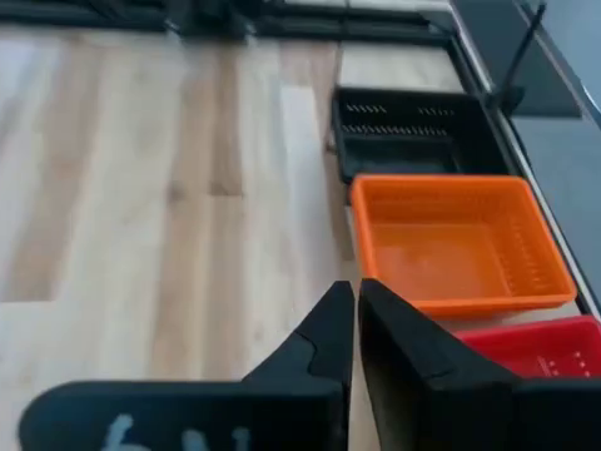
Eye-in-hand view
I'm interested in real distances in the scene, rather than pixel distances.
dist point [432, 50] to point [296, 263]:
41.0 cm.
point [432, 50] camera range:
59.3 cm.
sensor-to-point [127, 311] distance:
35.0 cm.
line length point [321, 154] to point [208, 312]:
21.7 cm.
